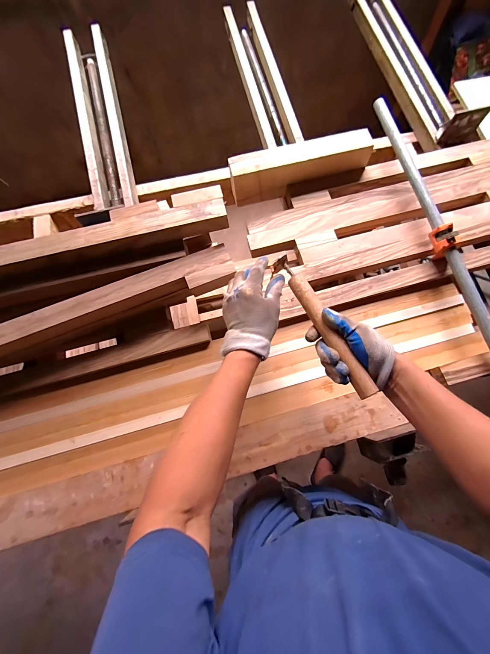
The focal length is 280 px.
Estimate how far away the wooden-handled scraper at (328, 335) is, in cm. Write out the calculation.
Opposite edges: (276, 260), (374, 395)
Physical size ≈ 27.2 cm
Size in pixels = sqrt((374 - 276)^2 + (395 - 260)^2) = 167 px
Depth = focal length * physical size / size in pixels = 280 * 27.2 / 167 = 45.6 cm
